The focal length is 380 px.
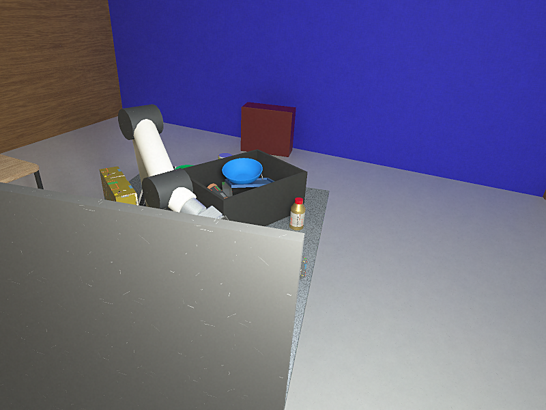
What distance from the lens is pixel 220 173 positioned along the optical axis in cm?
155.1

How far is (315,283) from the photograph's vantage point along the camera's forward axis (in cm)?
214.1

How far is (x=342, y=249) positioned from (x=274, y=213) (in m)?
1.143

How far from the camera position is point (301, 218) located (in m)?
1.385

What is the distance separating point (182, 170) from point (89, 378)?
536mm

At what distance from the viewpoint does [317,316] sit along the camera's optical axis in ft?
6.295

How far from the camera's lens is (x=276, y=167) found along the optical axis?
1576 millimetres

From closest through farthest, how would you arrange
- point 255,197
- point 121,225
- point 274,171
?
point 121,225, point 255,197, point 274,171

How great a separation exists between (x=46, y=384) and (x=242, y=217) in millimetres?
742

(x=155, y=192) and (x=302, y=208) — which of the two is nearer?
(x=155, y=192)

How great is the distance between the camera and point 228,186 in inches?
58.69

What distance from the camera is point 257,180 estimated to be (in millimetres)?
1543

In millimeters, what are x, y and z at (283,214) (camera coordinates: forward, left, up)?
(1466, -41, -36)

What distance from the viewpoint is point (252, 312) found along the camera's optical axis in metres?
0.511

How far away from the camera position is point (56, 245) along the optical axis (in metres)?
0.535

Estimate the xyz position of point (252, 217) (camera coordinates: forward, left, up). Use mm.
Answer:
(1351, 72, -45)

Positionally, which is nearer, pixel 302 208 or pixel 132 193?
pixel 132 193

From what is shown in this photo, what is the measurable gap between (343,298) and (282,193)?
90.7cm

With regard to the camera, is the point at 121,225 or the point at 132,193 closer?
the point at 121,225

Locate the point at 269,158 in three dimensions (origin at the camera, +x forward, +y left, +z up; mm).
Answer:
(1597, 16, 195)

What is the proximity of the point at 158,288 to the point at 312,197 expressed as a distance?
1.177 m

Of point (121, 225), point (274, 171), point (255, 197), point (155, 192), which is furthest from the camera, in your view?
point (274, 171)

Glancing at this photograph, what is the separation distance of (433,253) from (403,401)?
117.8 centimetres
